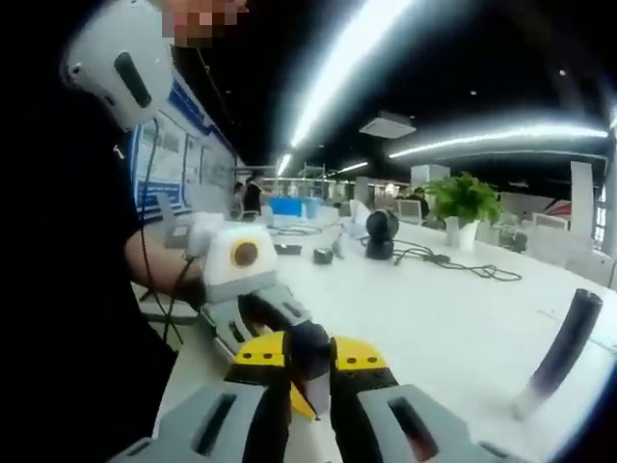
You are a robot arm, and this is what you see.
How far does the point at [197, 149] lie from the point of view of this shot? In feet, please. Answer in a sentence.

Relative to the camera, the point at [197, 149] sits at a depth of 8.2 ft.

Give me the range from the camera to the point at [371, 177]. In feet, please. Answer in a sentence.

Measured from the camera, the point at [371, 177] is 17.1 ft away.

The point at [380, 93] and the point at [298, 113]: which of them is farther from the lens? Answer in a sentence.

For the point at [380, 93] versus the point at [298, 113], the deeper object is the point at [298, 113].

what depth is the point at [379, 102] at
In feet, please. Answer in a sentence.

Looking through the camera, the point at [379, 102] is about 8.9 ft away.

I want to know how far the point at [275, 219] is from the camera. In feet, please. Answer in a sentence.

The camera depth at the point at [275, 219] is 3.9 ft.

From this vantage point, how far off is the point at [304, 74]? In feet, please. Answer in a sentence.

In camera coordinates, the point at [304, 74] has a depth of 6.9 ft.

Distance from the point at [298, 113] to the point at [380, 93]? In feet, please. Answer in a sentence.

The actual distance between the point at [380, 93] and the point at [298, 113] is close to 5.3 ft.

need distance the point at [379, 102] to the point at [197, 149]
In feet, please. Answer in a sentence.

Measured in 3D, the distance from the point at [379, 102] to the point at [197, 149] is 9.8 ft.

